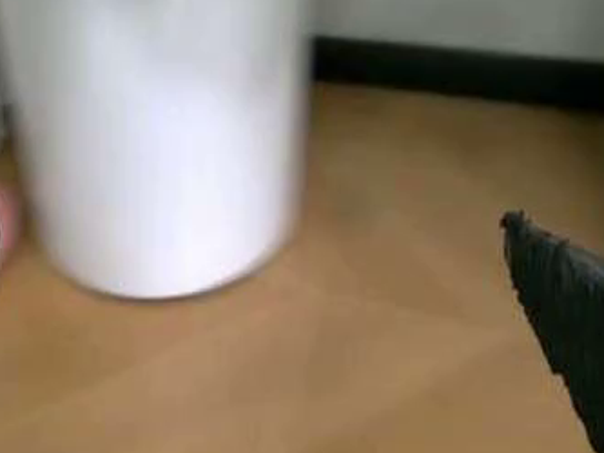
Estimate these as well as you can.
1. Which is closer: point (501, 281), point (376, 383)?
point (376, 383)
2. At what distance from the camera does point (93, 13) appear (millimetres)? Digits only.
513
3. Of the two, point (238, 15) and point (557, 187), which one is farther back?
point (557, 187)
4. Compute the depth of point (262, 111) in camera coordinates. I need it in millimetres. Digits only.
638
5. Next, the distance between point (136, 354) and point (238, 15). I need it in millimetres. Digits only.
283
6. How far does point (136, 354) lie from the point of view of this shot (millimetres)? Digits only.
603
